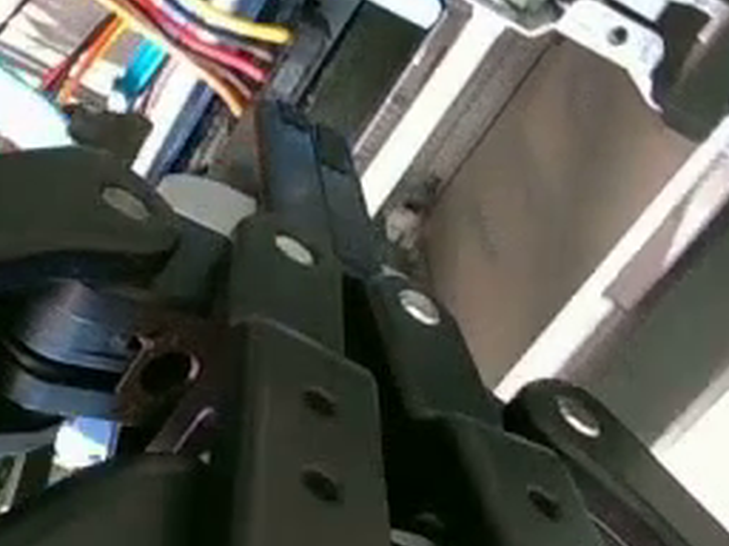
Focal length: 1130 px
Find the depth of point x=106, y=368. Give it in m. Approximately 0.111 m.
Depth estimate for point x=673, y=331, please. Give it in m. Approximately 0.196 m.
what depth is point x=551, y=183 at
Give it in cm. Approximately 29.2 cm.
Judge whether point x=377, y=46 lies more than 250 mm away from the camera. Nope.
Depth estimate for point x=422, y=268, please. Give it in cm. Approximately 35.4 cm.
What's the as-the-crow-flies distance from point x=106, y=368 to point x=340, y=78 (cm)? Approximately 9.5 cm.
